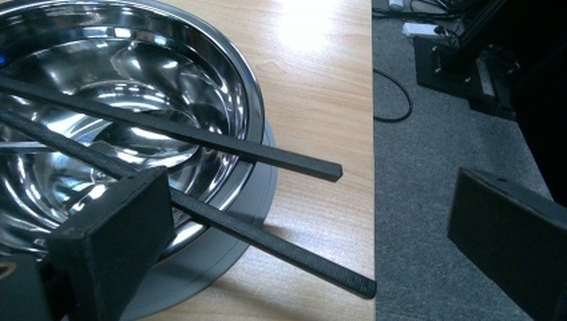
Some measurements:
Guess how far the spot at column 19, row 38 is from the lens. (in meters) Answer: 0.131 m.
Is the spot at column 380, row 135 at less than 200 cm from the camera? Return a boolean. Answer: True
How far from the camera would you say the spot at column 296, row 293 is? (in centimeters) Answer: Roughly 14.2 cm from the viewpoint.
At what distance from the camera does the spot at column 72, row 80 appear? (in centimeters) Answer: 15.0 cm, roughly.
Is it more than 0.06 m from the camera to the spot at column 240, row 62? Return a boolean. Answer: True
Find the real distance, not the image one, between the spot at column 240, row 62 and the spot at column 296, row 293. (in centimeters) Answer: 11.5 cm
